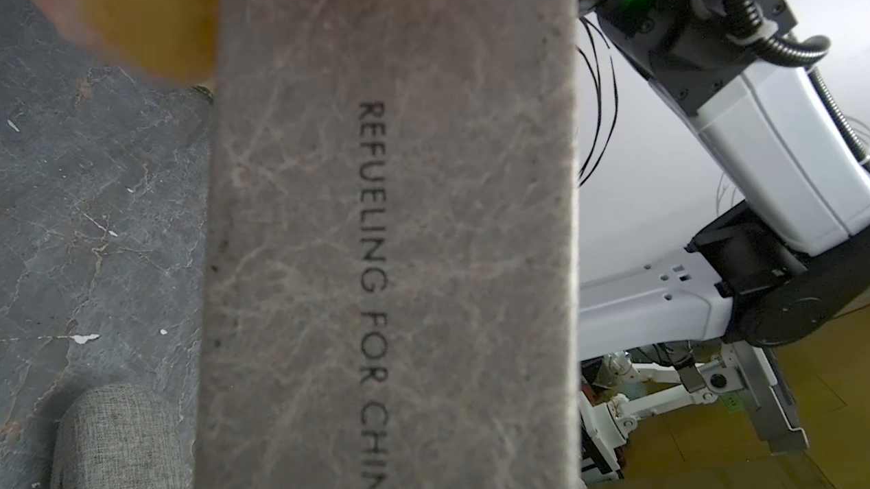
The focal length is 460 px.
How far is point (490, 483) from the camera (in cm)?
7.3
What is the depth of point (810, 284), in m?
0.350
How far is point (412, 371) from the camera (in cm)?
7.5
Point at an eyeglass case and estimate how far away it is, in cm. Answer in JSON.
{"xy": [387, 311], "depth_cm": 7.5}
